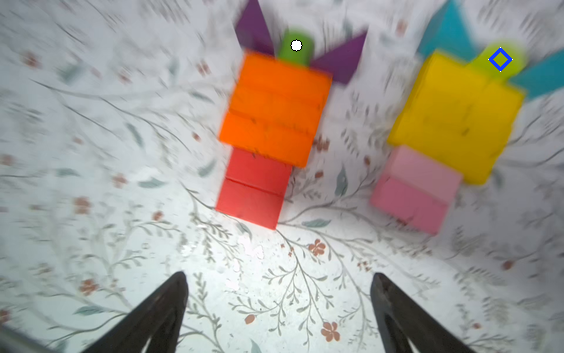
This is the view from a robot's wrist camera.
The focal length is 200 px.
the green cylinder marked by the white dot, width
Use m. 0.033 meters
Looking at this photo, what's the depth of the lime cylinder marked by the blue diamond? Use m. 0.170 meters
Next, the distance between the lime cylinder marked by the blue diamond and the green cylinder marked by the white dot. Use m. 0.177 meters
